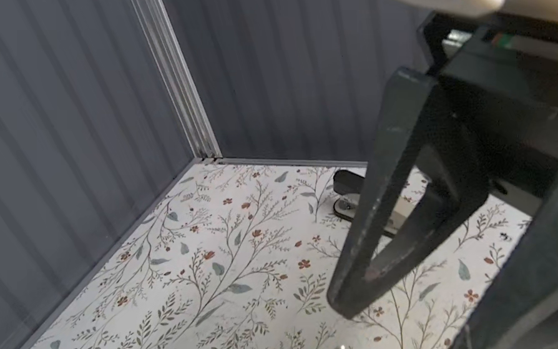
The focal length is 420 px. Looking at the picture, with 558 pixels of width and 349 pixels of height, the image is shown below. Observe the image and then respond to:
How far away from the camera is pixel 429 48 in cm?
15.0

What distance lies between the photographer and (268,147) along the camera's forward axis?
856mm

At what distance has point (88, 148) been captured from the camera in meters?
0.693

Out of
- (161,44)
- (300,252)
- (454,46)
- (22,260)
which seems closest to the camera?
(454,46)

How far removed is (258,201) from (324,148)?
0.181 metres

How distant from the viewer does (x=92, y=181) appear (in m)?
0.700

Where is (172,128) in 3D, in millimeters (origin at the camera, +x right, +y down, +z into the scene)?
(-204, -82, 853)

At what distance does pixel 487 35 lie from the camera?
0.127m

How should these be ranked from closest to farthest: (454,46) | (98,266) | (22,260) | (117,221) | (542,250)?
1. (542,250)
2. (454,46)
3. (22,260)
4. (98,266)
5. (117,221)

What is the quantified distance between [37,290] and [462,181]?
2.113 ft

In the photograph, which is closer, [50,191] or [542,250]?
[542,250]

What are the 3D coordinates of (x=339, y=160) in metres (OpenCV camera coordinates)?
(0.113, -0.022, 0.755)

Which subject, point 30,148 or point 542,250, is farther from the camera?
point 30,148

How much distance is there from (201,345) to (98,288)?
0.715 ft

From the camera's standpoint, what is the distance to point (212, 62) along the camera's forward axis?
795 mm

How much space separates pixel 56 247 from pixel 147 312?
0.624 ft

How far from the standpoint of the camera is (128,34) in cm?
75.1

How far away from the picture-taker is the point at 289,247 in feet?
1.928

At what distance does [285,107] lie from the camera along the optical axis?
30.80 inches

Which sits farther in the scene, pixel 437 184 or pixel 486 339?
pixel 437 184

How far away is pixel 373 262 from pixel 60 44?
63.7 centimetres

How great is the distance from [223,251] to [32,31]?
1.254ft

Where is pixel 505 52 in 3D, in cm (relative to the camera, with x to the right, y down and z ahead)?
(6.7, -3.4, 11.9)
